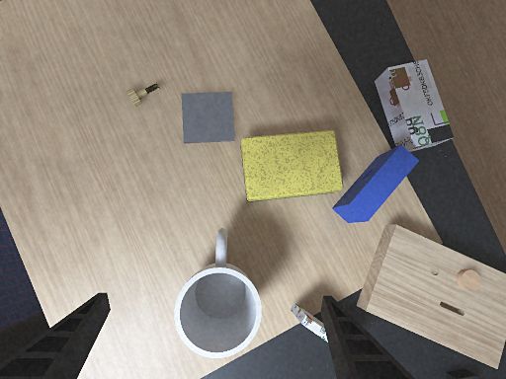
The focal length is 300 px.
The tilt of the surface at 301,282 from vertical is 90°.
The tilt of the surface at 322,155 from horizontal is 0°.
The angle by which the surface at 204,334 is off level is 88°.
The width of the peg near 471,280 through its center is 0.022 m.
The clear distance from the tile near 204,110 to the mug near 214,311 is 0.108 m.
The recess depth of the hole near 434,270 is 0.003 m.
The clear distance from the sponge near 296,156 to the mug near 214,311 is 0.043 m.
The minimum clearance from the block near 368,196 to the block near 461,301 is 0.035 m.
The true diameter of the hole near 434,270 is 0.010 m.
